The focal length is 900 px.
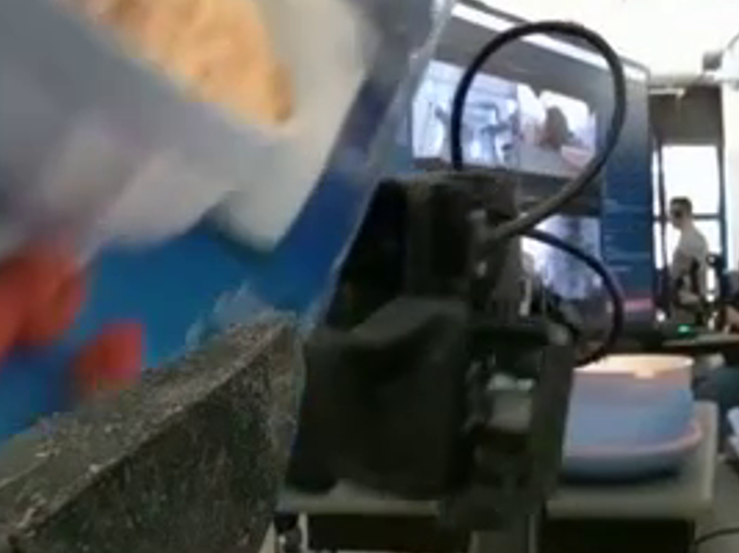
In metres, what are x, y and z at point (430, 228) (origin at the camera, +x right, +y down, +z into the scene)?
(0.023, -0.018, 0.328)

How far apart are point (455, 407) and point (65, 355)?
0.350 ft

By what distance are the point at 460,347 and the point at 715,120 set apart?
5.105m

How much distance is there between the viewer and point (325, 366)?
0.260 m

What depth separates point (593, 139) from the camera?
1.221 m

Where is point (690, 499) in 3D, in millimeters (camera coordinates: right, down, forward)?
(304, 213, 823)

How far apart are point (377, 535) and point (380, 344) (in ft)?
2.330

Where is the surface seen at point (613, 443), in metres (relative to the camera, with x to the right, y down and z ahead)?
(0.253, 0.174, 0.910)

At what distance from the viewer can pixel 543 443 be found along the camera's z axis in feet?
0.926

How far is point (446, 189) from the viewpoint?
33.0 centimetres

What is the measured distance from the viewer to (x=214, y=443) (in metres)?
0.090

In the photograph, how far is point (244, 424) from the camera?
0.311ft

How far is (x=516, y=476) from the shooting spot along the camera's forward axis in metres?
0.279

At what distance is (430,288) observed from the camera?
32.9cm

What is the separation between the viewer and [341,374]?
260mm
